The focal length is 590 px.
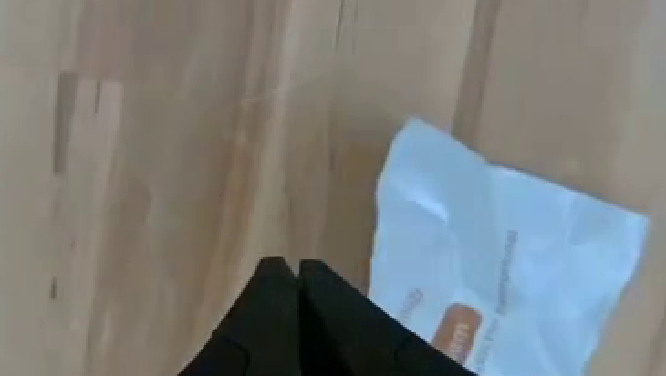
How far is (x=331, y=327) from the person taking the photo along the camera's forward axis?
0.077 m

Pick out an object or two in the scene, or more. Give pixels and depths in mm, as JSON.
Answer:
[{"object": "wrapper", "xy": [500, 289], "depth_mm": 163}]

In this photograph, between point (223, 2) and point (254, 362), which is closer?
point (254, 362)

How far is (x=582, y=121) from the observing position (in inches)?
6.53

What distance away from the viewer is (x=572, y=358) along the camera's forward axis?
6.68 inches

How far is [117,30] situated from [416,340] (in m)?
0.118

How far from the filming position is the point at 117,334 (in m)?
0.157

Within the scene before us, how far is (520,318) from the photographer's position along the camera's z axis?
0.166 meters

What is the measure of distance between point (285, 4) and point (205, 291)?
8.0 centimetres

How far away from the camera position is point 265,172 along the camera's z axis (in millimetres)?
158

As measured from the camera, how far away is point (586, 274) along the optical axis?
0.552ft

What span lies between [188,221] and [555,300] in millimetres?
100

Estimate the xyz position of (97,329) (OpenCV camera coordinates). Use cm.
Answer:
(-6.5, 3.9, 15.6)

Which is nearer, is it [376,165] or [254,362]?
[254,362]

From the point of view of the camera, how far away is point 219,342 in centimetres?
7.0

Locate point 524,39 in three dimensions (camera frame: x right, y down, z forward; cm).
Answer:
(4.9, -3.9, 16.2)

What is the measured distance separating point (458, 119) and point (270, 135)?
0.163ft
